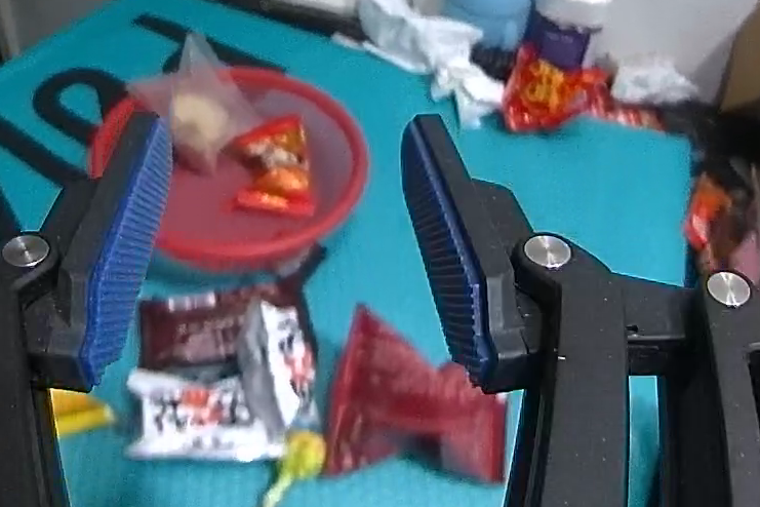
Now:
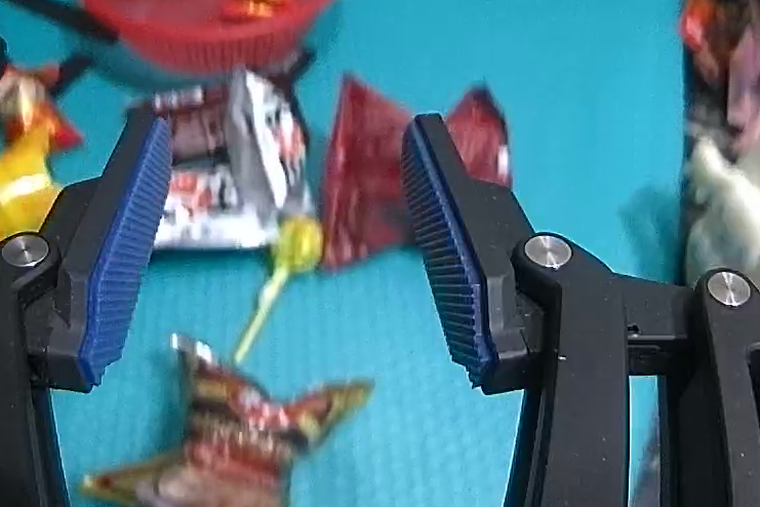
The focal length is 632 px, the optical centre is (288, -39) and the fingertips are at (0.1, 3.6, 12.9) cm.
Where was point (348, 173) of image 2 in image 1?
[354, 396]
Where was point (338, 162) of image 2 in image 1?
[346, 384]
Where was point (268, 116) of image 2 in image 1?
[281, 343]
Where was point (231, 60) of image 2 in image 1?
[245, 267]
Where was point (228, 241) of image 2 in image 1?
[236, 454]
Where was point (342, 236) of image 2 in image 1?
[344, 449]
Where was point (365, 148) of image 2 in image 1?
[372, 377]
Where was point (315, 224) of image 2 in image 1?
[320, 439]
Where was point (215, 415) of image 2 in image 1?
out of view
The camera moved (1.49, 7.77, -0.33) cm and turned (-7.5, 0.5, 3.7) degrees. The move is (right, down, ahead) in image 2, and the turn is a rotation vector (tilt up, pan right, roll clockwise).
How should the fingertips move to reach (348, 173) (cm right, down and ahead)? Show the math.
In image 1: (354, 396)
Lens distortion: too large to triangulate
Depth by eye ≈ 29.0 cm
Right of the camera ≈ 2.9 cm
Down from the camera ≈ 10.2 cm
Offset = (right, down, depth) - fingertips = (2.9, 10.2, 29.0) - (0.1, 3.6, 12.9) = (2.8, 6.6, 16.1) cm
Would the fingertips close on that exact spot? no
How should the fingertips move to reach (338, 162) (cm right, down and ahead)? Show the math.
In image 1: (346, 384)
Lens distortion: too large to triangulate
Depth by eye ≈ 29.7 cm
Right of the camera ≈ 2.5 cm
Down from the camera ≈ 9.8 cm
Offset = (right, down, depth) - fingertips = (2.5, 9.8, 29.7) - (0.1, 3.6, 12.9) = (2.4, 6.2, 16.8) cm
Would the fingertips close on that exact spot? no
